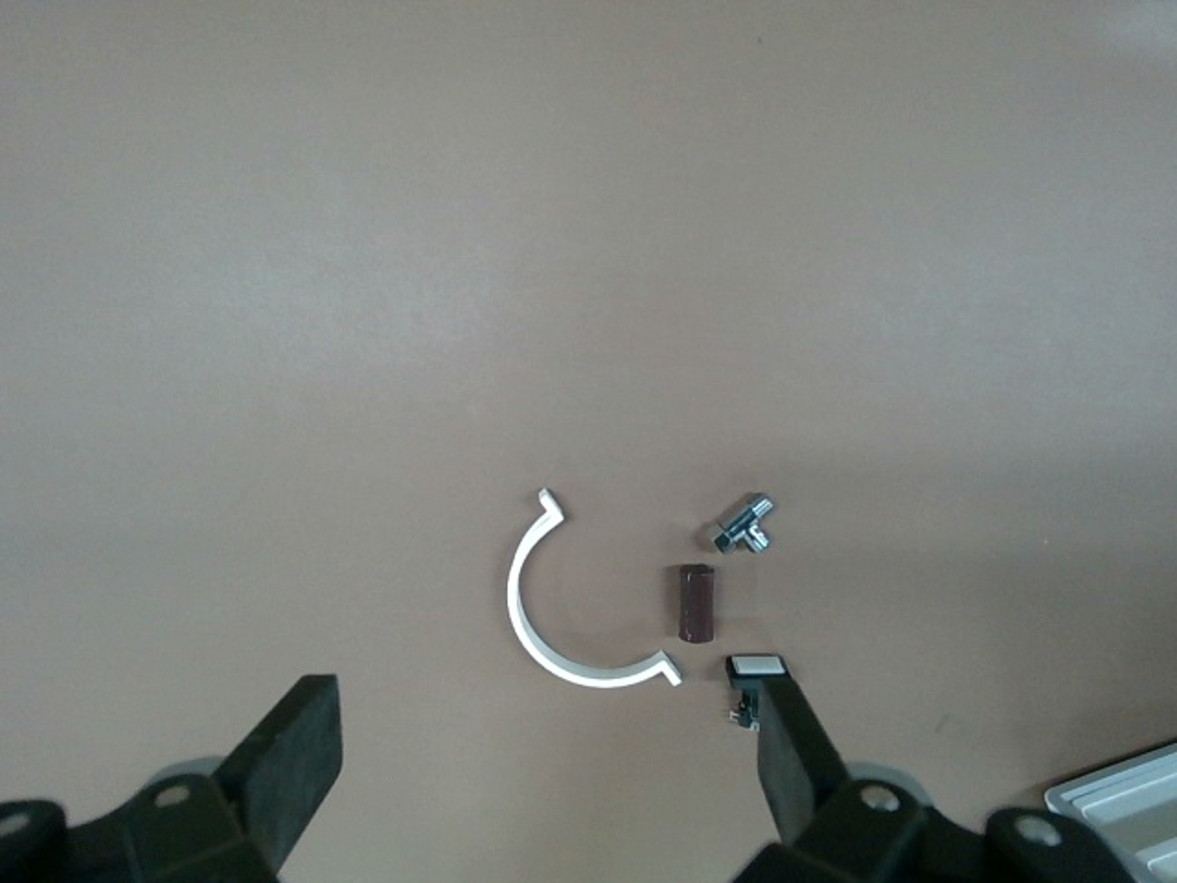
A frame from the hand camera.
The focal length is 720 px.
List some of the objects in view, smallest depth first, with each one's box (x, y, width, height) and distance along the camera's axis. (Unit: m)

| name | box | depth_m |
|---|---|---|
| metal pipe fitting | [708, 493, 66, 61] | 0.591 |
| dark brown cylinder | [679, 565, 36, 79] | 0.592 |
| white curved plastic piece | [508, 487, 174, 201] | 0.602 |

